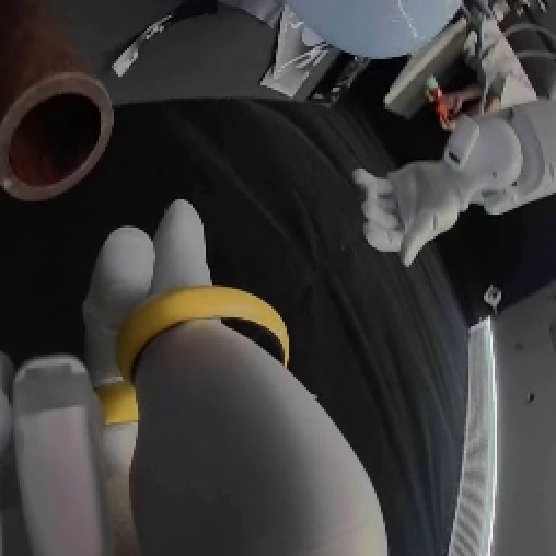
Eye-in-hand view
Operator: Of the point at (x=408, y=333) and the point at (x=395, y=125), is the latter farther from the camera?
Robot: Yes.
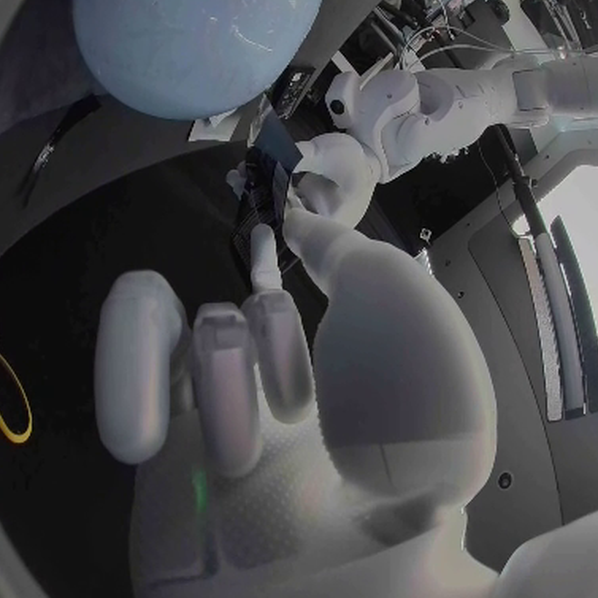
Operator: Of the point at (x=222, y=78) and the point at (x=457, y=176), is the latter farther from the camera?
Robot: Yes.
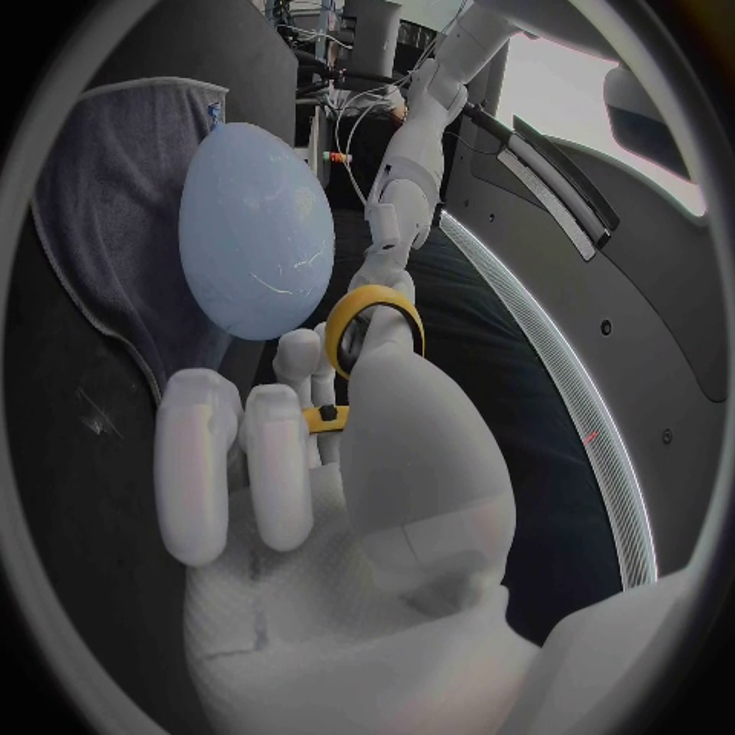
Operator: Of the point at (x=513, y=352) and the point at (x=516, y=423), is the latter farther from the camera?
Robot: No.
